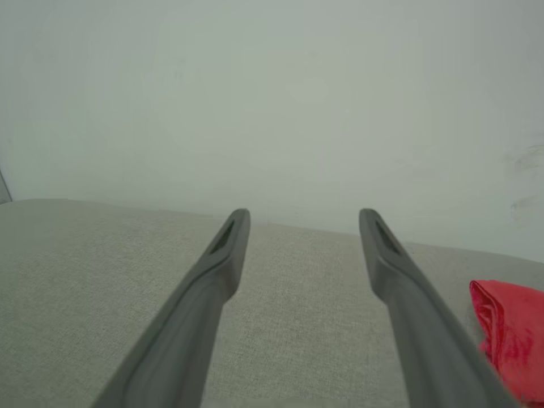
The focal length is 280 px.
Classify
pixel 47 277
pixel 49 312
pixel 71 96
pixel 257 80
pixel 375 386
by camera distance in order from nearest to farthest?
1. pixel 375 386
2. pixel 49 312
3. pixel 47 277
4. pixel 257 80
5. pixel 71 96

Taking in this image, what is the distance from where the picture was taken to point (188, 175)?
72.7 centimetres

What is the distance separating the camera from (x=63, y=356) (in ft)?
0.85

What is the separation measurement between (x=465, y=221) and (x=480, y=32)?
1.202ft

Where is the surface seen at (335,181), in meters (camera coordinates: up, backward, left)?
(0.051, -0.619, -0.143)

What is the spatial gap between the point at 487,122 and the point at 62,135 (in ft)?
3.42

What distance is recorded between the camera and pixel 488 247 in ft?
1.84

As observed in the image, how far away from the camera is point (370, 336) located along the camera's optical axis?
26.1cm

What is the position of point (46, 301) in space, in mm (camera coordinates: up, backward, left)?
(-107, -322, 248)

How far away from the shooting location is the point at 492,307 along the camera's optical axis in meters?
0.24

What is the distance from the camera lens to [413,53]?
0.48 m

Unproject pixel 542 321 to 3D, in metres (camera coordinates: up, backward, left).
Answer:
(-0.108, -0.220, -0.245)

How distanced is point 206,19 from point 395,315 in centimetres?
67.4

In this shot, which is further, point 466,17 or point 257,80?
point 257,80

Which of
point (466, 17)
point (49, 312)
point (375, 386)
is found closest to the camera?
point (375, 386)

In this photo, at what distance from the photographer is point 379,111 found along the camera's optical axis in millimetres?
539

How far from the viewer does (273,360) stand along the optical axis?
244 millimetres

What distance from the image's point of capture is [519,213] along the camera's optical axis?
0.52 m

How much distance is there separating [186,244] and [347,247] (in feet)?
0.80

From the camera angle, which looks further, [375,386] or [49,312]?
[49,312]

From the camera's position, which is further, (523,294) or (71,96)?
(71,96)

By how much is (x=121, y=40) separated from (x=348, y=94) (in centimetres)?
53.0

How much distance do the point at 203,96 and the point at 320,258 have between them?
46.4cm
